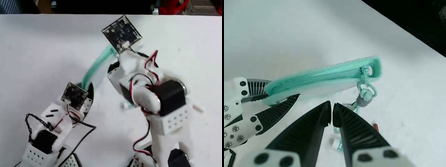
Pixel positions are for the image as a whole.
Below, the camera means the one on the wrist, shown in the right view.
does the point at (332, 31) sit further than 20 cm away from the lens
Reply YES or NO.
YES

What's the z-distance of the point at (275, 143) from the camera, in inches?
~3.4 in

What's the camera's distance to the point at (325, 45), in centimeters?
~41.5 cm

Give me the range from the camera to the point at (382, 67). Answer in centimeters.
~41.7 cm

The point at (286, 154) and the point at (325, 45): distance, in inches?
~14.4 in

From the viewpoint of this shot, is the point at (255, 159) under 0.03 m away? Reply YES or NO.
NO

